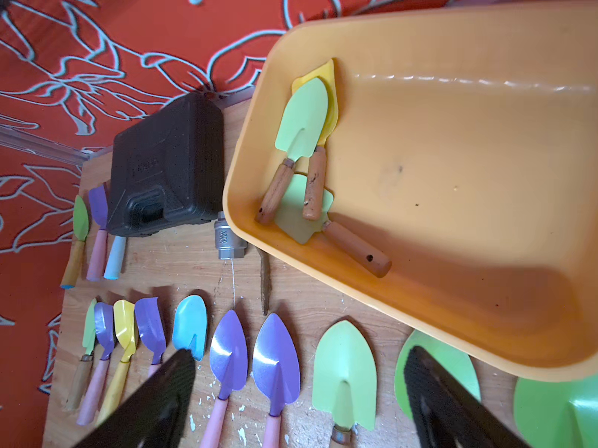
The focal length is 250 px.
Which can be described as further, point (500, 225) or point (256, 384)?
point (256, 384)

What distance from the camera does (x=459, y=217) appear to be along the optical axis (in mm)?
251

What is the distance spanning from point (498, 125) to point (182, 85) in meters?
0.473

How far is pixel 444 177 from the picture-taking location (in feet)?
0.857

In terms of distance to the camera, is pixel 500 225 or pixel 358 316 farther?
pixel 358 316

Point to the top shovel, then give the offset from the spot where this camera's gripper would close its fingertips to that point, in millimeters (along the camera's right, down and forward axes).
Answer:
(301, 120), offset (2, -180, 240)

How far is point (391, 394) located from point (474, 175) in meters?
0.225

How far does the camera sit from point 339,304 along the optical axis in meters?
0.301

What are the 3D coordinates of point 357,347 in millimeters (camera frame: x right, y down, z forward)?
(65, 127, 280)

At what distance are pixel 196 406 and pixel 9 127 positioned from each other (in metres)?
0.715

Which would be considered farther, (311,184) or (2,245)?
(2,245)

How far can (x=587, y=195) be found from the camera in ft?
0.677

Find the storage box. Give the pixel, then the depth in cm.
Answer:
(473,174), 24.9 cm

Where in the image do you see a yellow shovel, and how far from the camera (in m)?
(328, 75), 0.319 m

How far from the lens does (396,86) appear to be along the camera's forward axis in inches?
11.62

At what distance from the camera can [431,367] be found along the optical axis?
0.270ft

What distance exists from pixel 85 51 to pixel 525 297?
0.628 m

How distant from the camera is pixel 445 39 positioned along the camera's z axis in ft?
0.768

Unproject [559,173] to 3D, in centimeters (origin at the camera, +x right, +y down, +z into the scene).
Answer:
(22.9, -4.2, 21.8)

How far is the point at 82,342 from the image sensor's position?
563mm
